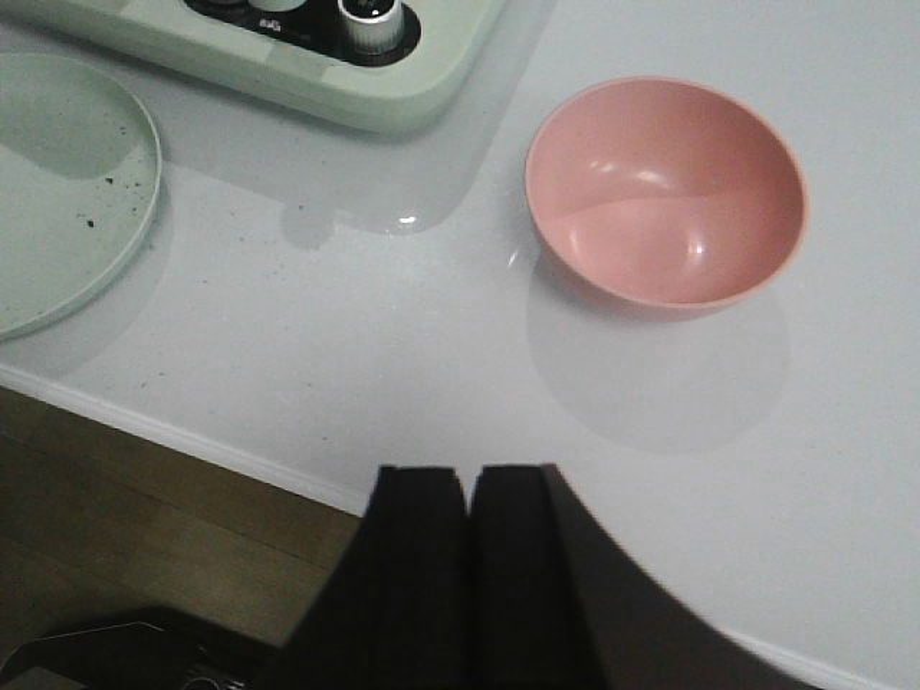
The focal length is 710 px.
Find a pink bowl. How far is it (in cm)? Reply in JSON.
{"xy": [666, 193], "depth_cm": 39.2}
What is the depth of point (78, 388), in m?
0.351
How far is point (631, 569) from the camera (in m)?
0.082
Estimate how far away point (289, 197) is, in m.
0.403
